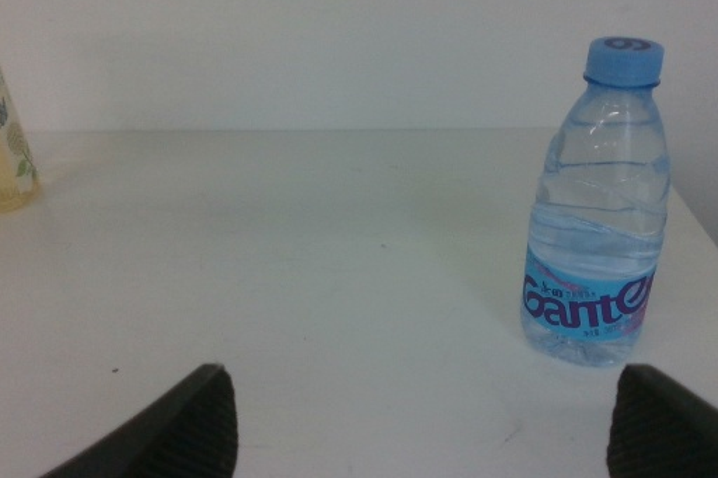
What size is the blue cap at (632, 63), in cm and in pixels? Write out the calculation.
Physical size: about 3.0 cm
Edge pixels: (587, 56), (661, 68)
Size in the image = sqrt((661 - 587)^2 + (68 - 56)^2) = 75 px
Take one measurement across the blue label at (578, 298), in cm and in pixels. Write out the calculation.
Physical size: about 6.1 cm
Edge pixels: (523, 290), (645, 308)
Size in the image = sqrt((645 - 523)^2 + (308 - 290)^2) = 123 px
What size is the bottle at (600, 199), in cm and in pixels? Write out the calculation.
Physical size: about 16.7 cm
Edge pixels: (577, 364), (623, 38)
Size in the image = sqrt((623 - 577)^2 + (364 - 38)^2) = 329 px
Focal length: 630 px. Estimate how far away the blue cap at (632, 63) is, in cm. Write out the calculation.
Depth = focal length * physical size / size in the image = 630 * 3.0 / 75 = 25.2 cm
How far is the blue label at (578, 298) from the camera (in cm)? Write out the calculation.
Depth = focal length * physical size / size in the image = 630 * 6.1 / 123 = 31.2 cm
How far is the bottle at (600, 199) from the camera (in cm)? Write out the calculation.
Depth = focal length * physical size / size in the image = 630 * 16.7 / 329 = 32.0 cm
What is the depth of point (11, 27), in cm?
59.7
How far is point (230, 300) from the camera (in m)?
0.396
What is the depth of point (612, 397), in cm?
32.7
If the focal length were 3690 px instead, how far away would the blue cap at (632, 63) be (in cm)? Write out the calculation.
Depth = focal length * physical size / size in the image = 3690 * 3.0 / 75 = 147.6 cm
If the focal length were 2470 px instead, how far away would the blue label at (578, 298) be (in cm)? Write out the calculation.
Depth = focal length * physical size / size in the image = 2470 * 6.1 / 123 = 122.5 cm
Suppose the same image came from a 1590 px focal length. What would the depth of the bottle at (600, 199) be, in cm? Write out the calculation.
Depth = focal length * physical size / size in the image = 1590 * 16.7 / 329 = 80.7 cm
